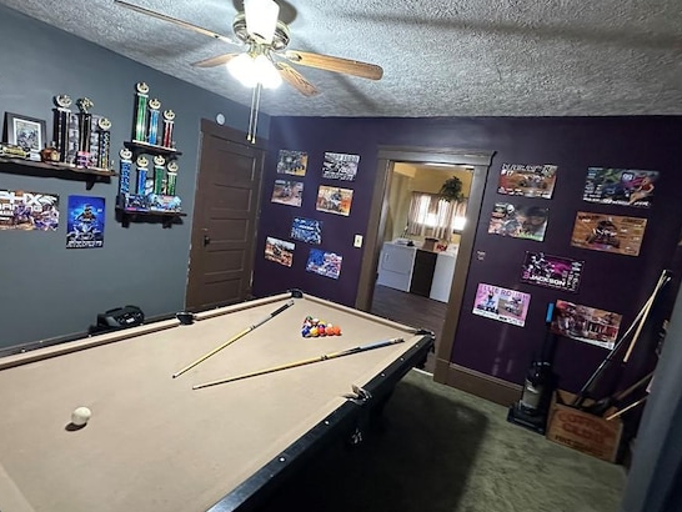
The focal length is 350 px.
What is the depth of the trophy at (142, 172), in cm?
302.7
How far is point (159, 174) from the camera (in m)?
3.131
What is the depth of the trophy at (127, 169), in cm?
289.6
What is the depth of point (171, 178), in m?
3.227
